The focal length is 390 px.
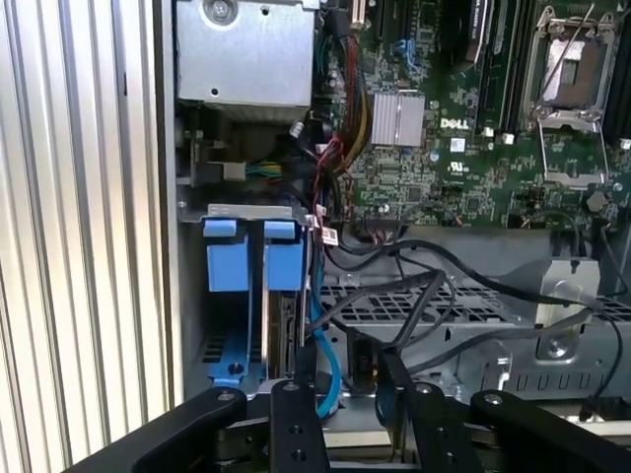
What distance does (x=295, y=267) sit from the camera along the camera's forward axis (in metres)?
0.21

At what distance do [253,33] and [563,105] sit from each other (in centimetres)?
30.6

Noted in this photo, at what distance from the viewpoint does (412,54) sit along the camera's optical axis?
32.4cm

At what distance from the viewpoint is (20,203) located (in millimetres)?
330

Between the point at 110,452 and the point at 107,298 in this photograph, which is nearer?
the point at 110,452

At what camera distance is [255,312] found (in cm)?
26.4

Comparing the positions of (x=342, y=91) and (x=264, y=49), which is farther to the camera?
(x=342, y=91)

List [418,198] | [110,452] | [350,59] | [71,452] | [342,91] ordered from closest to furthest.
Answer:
1. [110,452]
2. [350,59]
3. [342,91]
4. [418,198]
5. [71,452]

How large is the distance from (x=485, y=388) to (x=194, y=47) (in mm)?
268

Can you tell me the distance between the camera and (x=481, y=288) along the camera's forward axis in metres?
0.37

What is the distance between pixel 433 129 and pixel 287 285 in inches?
8.34

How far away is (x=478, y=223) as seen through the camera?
1.211 ft

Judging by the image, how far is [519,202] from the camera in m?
0.37

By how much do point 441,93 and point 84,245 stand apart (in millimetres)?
341

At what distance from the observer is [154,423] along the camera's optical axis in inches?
3.72

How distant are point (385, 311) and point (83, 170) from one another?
281 millimetres

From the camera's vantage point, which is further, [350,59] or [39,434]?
[39,434]

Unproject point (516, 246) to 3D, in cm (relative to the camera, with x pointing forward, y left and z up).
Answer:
(39.2, -20.3, -0.5)

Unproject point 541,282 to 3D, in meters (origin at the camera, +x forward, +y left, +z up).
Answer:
(0.302, -0.177, -0.032)

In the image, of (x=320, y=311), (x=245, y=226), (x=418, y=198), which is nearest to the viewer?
(x=245, y=226)

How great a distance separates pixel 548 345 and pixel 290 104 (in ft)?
0.92

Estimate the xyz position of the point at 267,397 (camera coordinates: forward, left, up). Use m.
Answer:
(0.115, 0.014, -0.046)

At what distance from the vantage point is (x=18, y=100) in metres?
0.31
